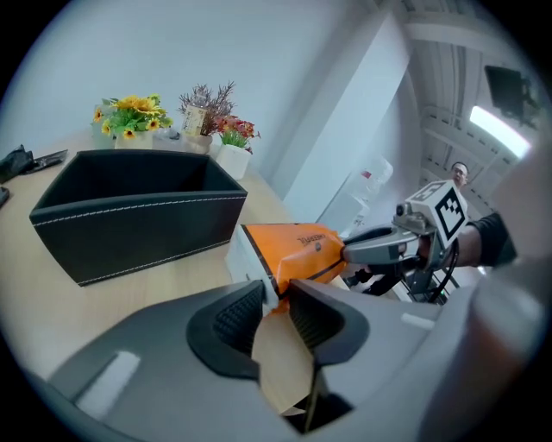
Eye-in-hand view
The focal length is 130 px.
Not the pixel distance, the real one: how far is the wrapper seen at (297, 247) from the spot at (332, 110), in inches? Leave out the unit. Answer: 35.7
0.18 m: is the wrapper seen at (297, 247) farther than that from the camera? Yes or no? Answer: no
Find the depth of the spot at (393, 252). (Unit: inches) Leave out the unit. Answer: 5.1
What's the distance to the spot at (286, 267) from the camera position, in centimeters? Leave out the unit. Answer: 10.9
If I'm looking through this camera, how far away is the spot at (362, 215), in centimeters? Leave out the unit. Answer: 121.7
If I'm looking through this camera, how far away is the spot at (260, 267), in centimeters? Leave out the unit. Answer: 10.5
